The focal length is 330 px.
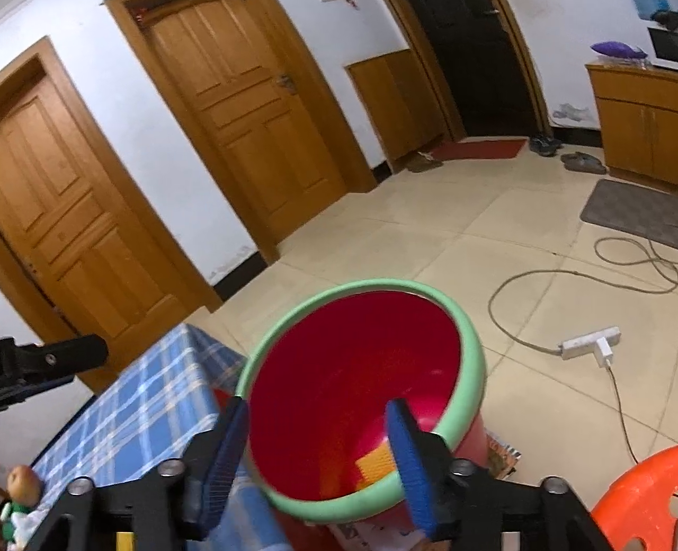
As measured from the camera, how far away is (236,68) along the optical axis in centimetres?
176.7

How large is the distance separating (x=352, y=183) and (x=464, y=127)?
3.894 feet

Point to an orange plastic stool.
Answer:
[646,492]

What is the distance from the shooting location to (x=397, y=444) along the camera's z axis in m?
0.09

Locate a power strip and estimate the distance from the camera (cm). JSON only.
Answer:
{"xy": [588, 344], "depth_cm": 64.2}

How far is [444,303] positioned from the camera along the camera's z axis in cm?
27.2

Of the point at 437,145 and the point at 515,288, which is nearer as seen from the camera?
the point at 515,288

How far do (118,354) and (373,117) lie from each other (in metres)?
2.38

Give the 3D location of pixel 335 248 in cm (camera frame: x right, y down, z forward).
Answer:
(-2.1, -14.8, 177.2)

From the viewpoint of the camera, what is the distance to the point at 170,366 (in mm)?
384

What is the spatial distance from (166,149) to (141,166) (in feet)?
0.53

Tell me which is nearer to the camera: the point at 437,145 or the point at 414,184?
the point at 414,184

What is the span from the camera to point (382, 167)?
2.33 meters

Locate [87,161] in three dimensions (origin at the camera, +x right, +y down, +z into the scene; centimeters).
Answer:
(-140.6, -71.5, 138.8)

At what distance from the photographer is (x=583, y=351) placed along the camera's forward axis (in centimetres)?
65.7

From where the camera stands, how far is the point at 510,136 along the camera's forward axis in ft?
7.12

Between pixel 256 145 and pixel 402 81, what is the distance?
1243 millimetres

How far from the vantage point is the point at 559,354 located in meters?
0.71

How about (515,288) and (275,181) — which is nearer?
(515,288)
